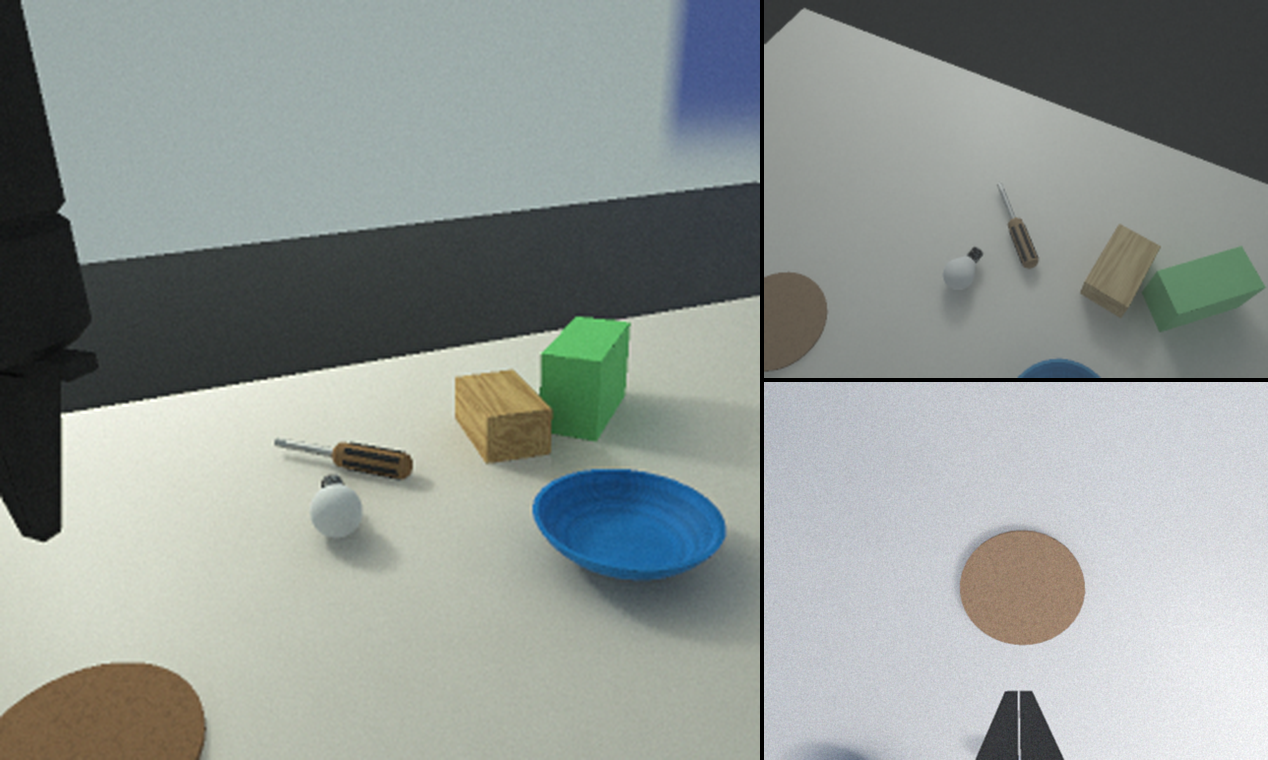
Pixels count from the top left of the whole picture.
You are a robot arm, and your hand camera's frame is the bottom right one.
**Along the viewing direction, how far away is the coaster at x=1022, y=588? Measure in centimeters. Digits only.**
22.8

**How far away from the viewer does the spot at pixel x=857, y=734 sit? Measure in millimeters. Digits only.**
296

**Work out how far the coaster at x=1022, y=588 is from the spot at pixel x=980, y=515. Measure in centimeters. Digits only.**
6.2

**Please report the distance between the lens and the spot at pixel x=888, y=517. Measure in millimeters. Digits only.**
215

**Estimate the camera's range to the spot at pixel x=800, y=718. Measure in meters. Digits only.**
0.291

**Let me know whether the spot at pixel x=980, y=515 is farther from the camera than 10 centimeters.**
Yes.

